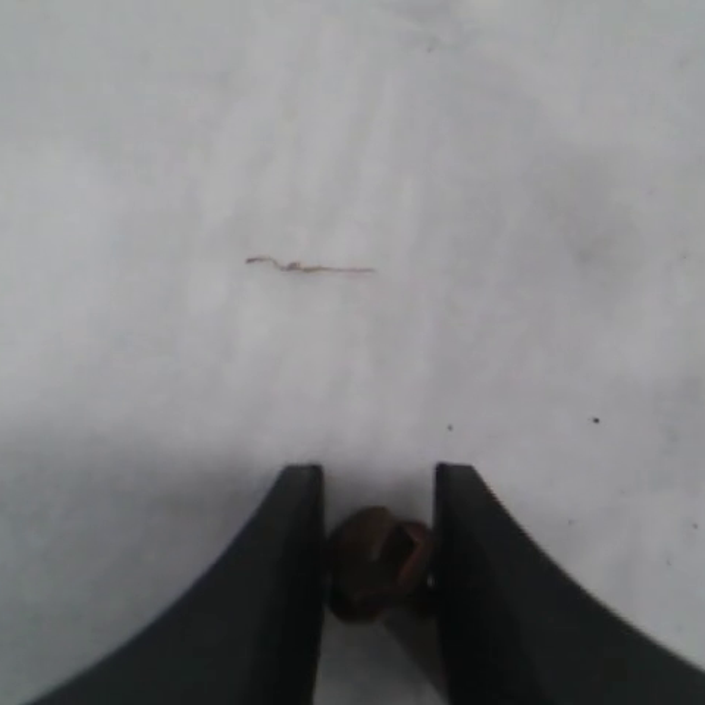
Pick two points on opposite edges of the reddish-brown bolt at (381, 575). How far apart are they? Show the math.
True size ≈ 1.7 cm
Edges: (381, 505), (381, 616)
Size in the image = 616 - 505 = 111 px
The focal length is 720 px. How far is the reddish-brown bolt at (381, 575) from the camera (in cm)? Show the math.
Distance from the camera = focal length × true size / size in the image = 720 × 1.7 / 111 = 11.0 cm
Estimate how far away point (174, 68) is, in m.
0.11
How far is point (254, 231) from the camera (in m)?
0.12
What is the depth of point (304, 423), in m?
0.12
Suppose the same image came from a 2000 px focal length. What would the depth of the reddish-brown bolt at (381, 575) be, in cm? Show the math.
Distance from the camera = focal length × true size / size in the image = 2000 × 1.7 / 111 = 30.6 cm
